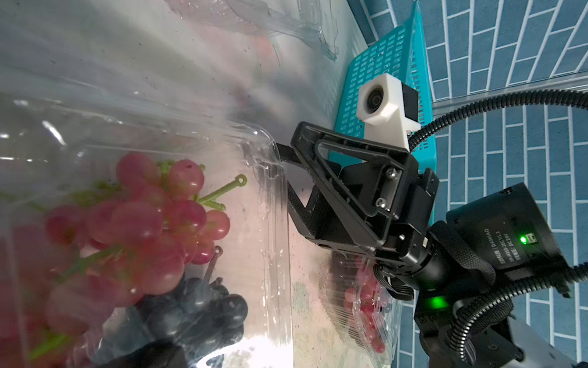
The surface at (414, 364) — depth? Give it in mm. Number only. 632
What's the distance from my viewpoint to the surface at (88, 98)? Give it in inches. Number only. 5.3
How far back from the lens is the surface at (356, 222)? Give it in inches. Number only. 6.1
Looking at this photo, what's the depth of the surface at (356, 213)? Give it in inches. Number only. 6.2
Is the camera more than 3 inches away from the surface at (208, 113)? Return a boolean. True
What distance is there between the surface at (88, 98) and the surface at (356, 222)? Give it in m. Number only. 0.158
